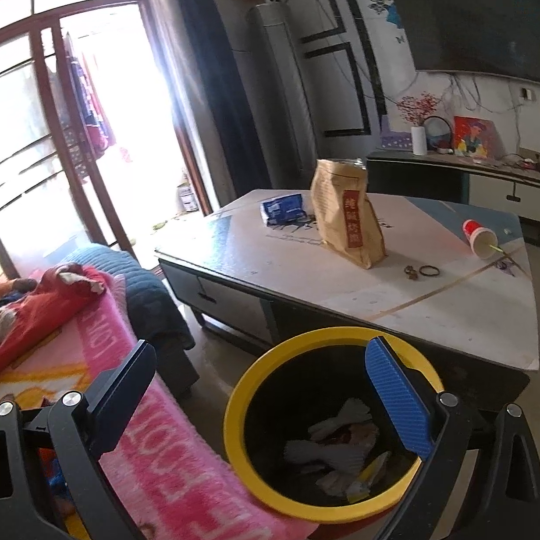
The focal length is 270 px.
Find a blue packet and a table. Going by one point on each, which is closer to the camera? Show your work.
Blue packet: pixel (284, 208), depth ≈ 97.2 cm
Table: pixel (455, 309), depth ≈ 43.2 cm
Compare the depths: 43.2 < 97.2
Closer to the camera: table
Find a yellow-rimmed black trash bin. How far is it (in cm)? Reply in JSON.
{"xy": [233, 414], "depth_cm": 30.7}
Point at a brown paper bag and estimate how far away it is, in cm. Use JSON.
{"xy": [345, 217], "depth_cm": 58.5}
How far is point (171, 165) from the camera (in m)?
2.631
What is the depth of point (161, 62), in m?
1.427
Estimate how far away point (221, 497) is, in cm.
17.9
